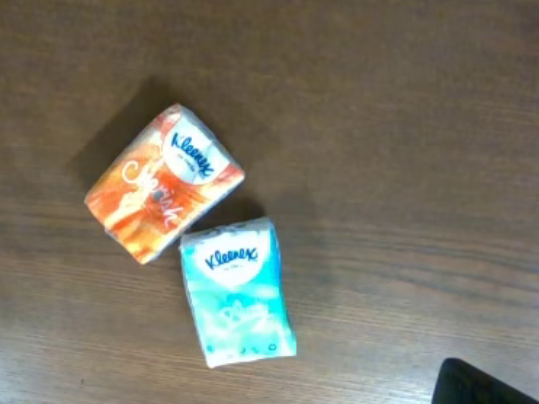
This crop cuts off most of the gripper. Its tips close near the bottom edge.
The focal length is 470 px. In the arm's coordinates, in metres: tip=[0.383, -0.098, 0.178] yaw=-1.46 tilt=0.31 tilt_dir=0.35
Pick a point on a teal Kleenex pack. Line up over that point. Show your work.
Teal Kleenex pack: pixel (230, 255)
Where the gripper would land: (226, 238)
Offset right in the image ≈ 0.002 m
Offset up in the image ≈ -0.008 m
Image right, in the arm's axes = (cos(yaw), sin(yaw)) = (cos(-1.46), sin(-1.46)) = (0.111, -0.994)
Image up, in the arm's axes = (-sin(yaw), cos(yaw)) = (0.994, 0.111)
Move = offset right * image right + offset up * image up = 0.002 * (0.111, -0.994) + (-0.008) * (0.994, 0.111) = (-0.008, -0.003) m
Goal = tip + move = (0.383, -0.098) + (-0.008, -0.003) = (0.375, -0.101) m
Length of the move = sqrt((-0.008)^2 + (-0.003)^2) = 0.009 m
Lined up already (within 0.02 m)? 0.009 < 0.02, so yes
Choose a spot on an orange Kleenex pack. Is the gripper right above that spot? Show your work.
Orange Kleenex pack: pixel (172, 175)
Where the gripper would land: (226, 238)
Offset right in the image ≈ -0.029 m
Offset up in the image ≈ 0.033 m
Image right, in the arm's axes = (cos(yaw), sin(yaw)) = (cos(-1.46), sin(-1.46)) = (0.111, -0.994)
Image up, in the arm's axes = (-sin(yaw), cos(yaw)) = (0.994, 0.111)
Move = offset right * image right + offset up * image up = -0.029 * (0.111, -0.994) + 0.033 * (0.994, 0.111) = (0.030, 0.032) m
Goal = tip + move = (0.383, -0.098) + (0.030, 0.032) = (0.413, -0.066) m
Length of the move = sqrt(0.030^2 + 0.032^2) = 0.044 m
Lined up (within 0.02 m)? 0.044 >= 0.02, so no
